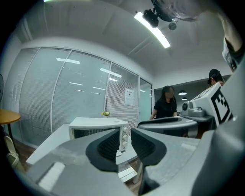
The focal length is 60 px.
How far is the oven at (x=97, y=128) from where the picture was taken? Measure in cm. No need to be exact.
32 cm.
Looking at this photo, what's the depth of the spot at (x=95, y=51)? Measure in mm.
1213 mm.
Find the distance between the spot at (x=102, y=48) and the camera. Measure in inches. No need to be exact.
52 in.
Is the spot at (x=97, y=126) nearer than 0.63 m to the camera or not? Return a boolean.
True
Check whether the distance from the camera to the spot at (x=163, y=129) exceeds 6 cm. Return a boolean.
True
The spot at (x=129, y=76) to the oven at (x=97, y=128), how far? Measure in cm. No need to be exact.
172 cm.
